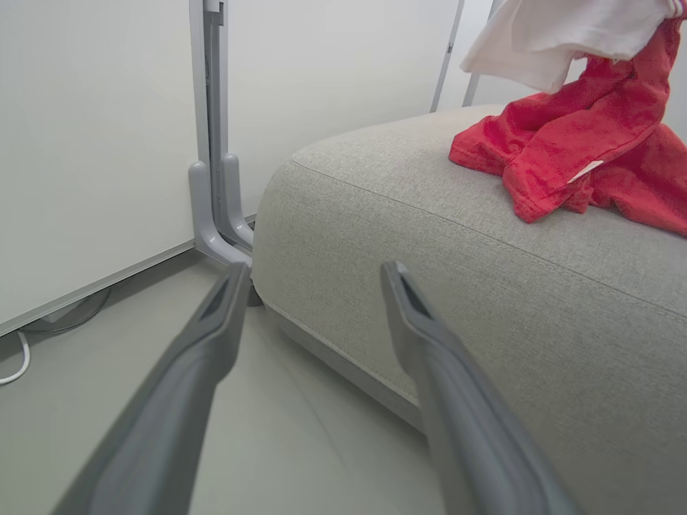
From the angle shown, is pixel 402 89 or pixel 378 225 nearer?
pixel 378 225

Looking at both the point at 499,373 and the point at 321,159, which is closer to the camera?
the point at 499,373

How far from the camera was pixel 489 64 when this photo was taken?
39.8cm

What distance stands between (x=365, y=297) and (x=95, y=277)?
473 mm

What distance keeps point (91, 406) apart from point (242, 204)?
0.488m

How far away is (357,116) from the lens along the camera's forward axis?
41.08 inches

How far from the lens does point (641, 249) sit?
0.306m

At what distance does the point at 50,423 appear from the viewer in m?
0.445

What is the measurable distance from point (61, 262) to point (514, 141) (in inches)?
25.31

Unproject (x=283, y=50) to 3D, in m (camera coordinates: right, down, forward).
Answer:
(-0.124, -0.428, 0.696)

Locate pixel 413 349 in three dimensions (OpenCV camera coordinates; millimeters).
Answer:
(15, 19, 76)

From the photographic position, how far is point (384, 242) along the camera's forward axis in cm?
37.1

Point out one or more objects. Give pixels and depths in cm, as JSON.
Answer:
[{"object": "seat", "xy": [511, 300], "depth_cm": 31.4}, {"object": "pale partition panel", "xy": [11, 144], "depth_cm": 39.4}, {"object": "grey post", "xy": [211, 200], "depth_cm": 72.5}]

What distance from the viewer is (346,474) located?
460 mm

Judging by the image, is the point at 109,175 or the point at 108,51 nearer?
the point at 108,51

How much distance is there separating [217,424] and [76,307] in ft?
1.185

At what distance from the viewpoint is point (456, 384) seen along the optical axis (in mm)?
63

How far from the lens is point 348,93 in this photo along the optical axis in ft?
3.119
